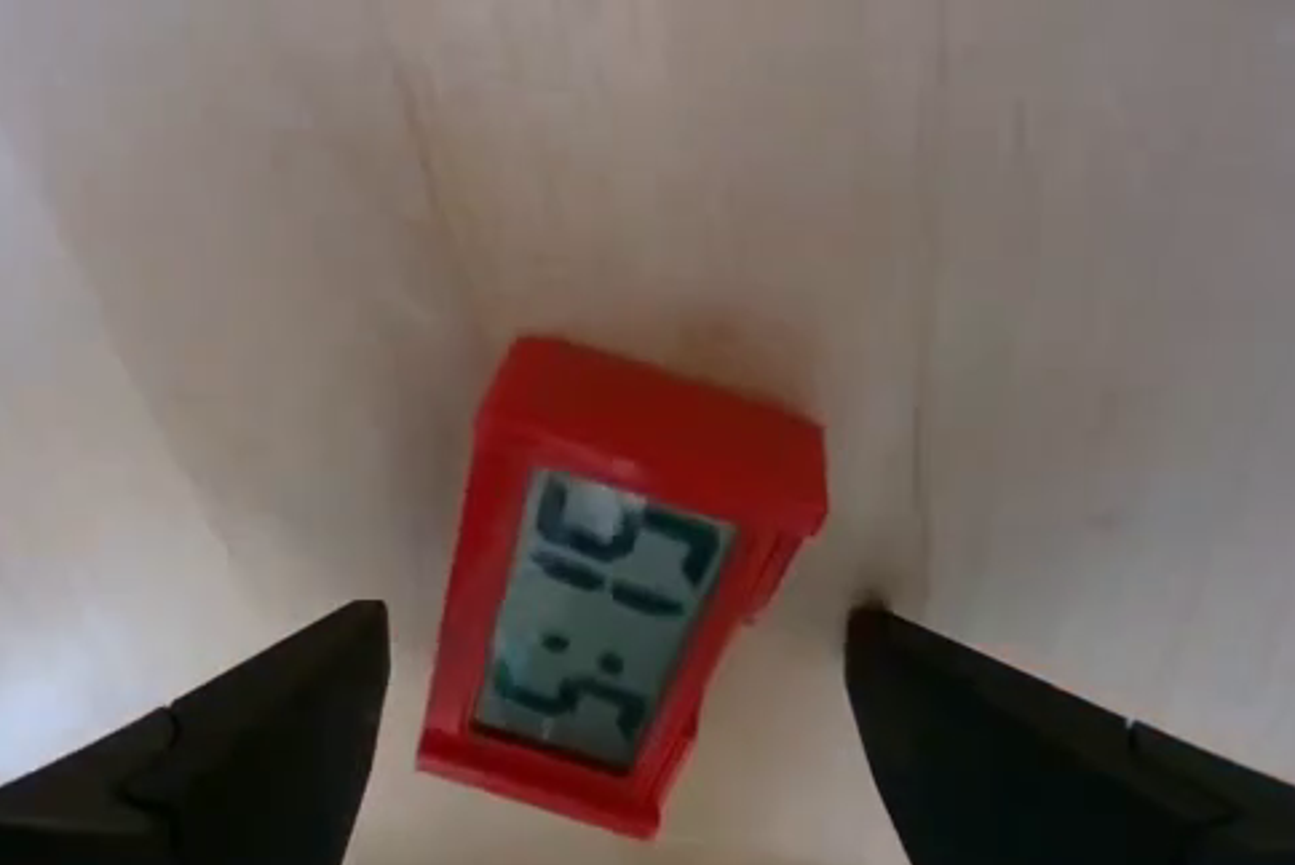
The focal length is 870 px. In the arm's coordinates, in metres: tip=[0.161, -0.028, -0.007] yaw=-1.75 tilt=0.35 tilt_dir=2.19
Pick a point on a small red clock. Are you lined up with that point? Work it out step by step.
Small red clock: at (624, 590)
Spot straight below the gripper: (615, 641)
Offset right in the picture ≈ 0.002 m
Offset up in the picture ≈ 0.014 m
Picture right, in the arm's axes = (cos(yaw), sin(yaw)) = (cos(-1.75), sin(-1.75)) = (-0.178, -0.984)
Picture up, in the arm's axes = (-sin(yaw), cos(yaw)) = (0.984, -0.178)
Move = offset right × picture right + offset up × picture up = 0.002 × (-0.178, -0.984) + 0.014 × (0.984, -0.178) = (0.013, -0.004) m
Target = tip + move = (0.161, -0.028) + (0.013, -0.004) = (0.174, -0.032) m
Length of the move = √(0.013² + (-0.004)²) = 0.014 m
Lined up (within 0.02 m)? 0.014 < 0.02, so yes
